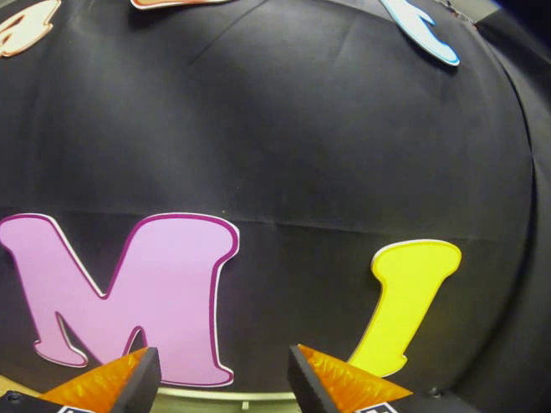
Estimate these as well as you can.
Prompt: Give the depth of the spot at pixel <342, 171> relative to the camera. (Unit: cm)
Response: 30.1

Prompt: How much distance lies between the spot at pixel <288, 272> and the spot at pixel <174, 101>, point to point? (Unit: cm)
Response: 25.7

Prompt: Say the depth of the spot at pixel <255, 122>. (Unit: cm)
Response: 28.4

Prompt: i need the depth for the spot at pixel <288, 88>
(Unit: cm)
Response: 28.6

